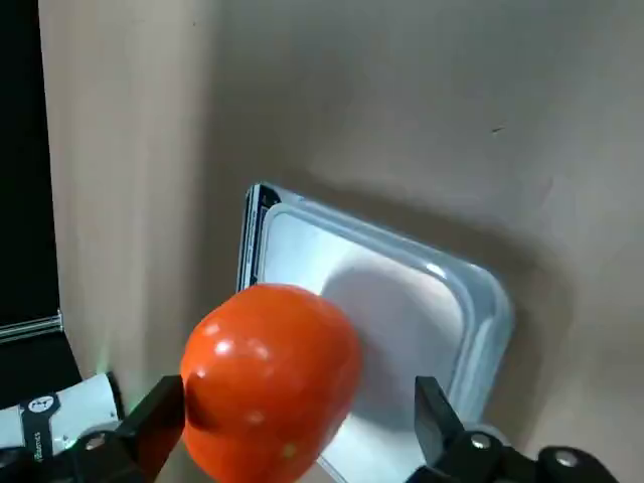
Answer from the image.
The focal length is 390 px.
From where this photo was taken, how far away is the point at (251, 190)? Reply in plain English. The camera is 28cm from the point at (251, 190).
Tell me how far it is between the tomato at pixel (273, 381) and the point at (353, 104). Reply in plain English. Roughly 16cm in a straight line.
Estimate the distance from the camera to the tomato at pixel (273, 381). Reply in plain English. Estimated at 14cm.
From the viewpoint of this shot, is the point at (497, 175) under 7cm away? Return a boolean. false
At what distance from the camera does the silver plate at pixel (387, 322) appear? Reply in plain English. Somewhere near 18cm.
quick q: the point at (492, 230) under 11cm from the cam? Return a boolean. false
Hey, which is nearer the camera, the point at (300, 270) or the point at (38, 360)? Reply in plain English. Looks like the point at (300, 270).
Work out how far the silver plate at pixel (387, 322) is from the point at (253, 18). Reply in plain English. The distance is about 24cm.
